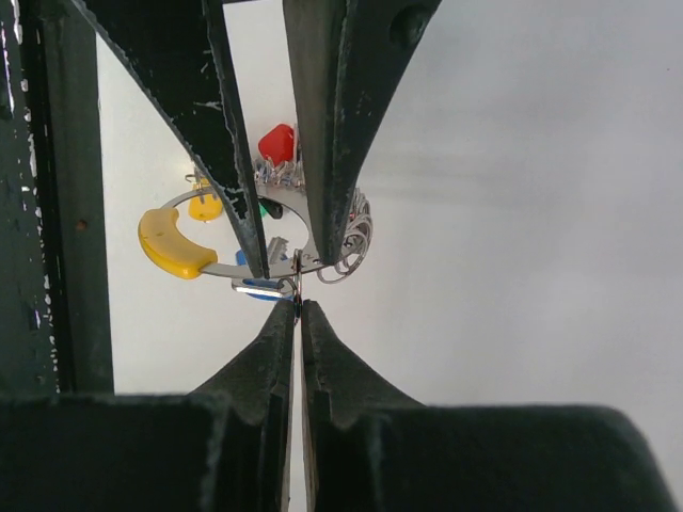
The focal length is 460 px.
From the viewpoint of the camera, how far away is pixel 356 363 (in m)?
0.094

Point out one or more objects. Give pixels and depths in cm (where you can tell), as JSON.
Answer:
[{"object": "keys", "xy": [276, 142], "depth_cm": 29.9}, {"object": "keyring", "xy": [167, 243]}]

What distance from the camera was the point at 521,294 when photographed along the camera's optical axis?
42.1 centimetres

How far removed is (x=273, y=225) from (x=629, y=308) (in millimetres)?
357

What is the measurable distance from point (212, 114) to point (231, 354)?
0.311 meters

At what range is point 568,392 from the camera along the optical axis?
0.488 meters

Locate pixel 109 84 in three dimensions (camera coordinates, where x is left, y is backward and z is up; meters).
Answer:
(0.145, -0.274, 0.107)

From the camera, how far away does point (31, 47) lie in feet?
0.840

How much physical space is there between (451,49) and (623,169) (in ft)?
0.610

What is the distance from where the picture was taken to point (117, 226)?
30.9cm

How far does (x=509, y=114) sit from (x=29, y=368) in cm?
40.9

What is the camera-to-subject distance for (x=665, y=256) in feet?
1.458

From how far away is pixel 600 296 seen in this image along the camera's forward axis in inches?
17.51

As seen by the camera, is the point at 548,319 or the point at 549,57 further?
the point at 548,319

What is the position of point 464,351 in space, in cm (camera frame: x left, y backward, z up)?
(-11.2, -43.2, -8.8)

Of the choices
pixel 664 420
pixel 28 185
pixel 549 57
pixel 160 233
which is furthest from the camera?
pixel 664 420

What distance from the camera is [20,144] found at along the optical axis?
0.271m

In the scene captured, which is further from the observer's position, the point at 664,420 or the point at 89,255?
the point at 664,420
